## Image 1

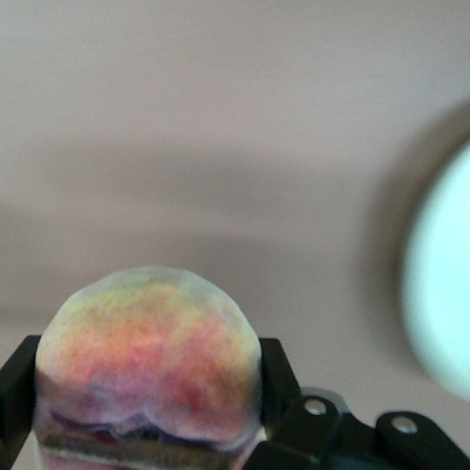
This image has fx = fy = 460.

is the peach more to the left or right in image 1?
Left
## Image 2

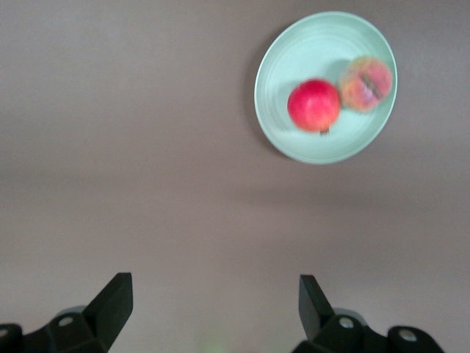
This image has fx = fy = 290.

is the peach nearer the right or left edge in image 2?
Right
